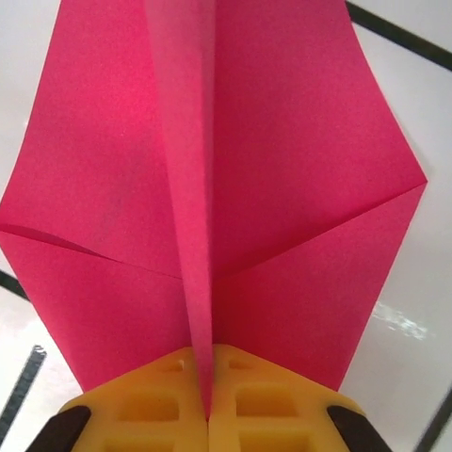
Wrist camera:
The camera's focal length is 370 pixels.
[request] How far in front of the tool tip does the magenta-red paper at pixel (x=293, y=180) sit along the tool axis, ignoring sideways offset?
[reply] 0.019 m
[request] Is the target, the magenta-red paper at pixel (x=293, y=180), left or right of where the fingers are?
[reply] right
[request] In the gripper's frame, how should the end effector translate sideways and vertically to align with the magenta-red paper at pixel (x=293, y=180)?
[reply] right by 0.021 m / up by 0.042 m
